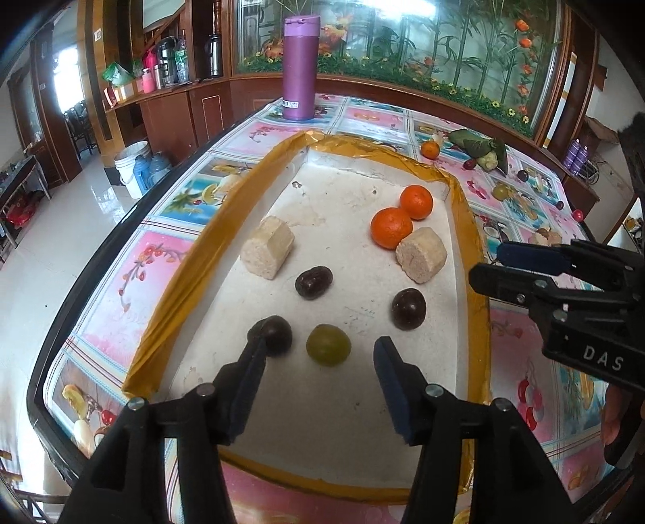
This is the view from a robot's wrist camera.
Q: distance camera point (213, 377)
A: 13.3cm
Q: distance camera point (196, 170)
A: 26.6cm
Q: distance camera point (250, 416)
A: 12.2cm
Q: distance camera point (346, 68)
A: 90.2cm
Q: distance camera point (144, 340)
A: 10.2cm
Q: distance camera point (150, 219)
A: 21.3cm
